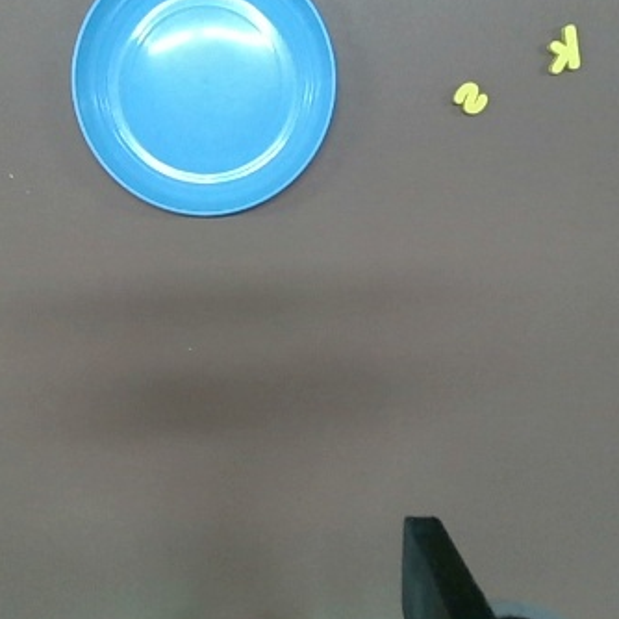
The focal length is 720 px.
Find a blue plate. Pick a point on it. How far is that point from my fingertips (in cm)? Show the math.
Where the fingertips would meet: at (194, 533), depth: about 16.4 cm
Blue plate: at (202, 58), depth: about 54.8 cm
Forward = object depth - fingertip depth = 54.8 - 16.4 = 38.4 cm
Right of the fingertips: about -1.7 cm
Down from the fingertips: about -21.8 cm
Straight-line distance = sqrt(forward^2 + right^2 + down^2) = sqrt(38.4^2 + (-1.7)^2 + (-21.8)^2) = 44.2 cm
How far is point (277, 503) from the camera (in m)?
0.631
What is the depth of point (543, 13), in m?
0.546
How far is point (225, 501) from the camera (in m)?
0.631
